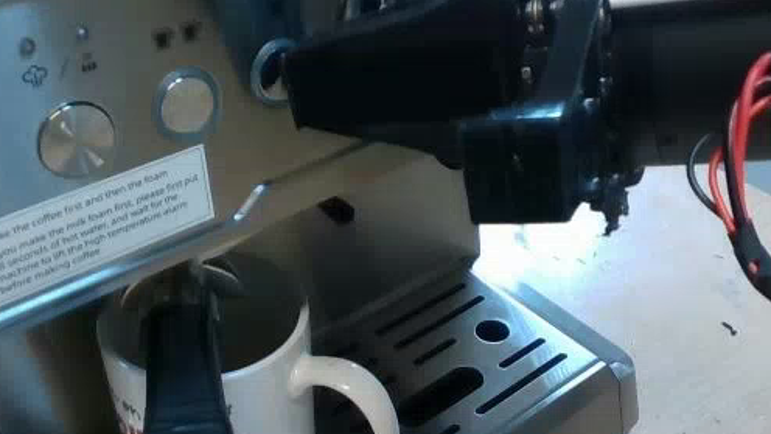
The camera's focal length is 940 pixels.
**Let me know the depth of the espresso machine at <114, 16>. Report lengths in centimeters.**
22 cm

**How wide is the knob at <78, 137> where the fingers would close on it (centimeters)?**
2 cm

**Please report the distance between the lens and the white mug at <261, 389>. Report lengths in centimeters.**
35 cm

